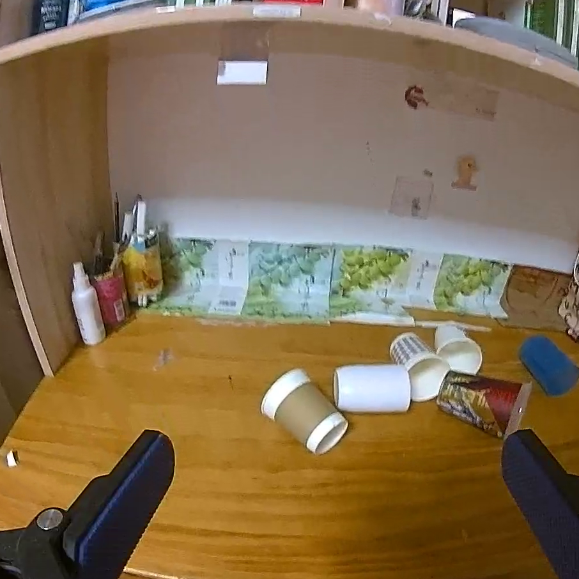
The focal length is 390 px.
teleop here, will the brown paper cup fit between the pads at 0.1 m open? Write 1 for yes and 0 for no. 1
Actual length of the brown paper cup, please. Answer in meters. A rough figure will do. 0.10 m
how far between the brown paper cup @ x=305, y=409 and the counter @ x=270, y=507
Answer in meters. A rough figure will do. 0.11 m
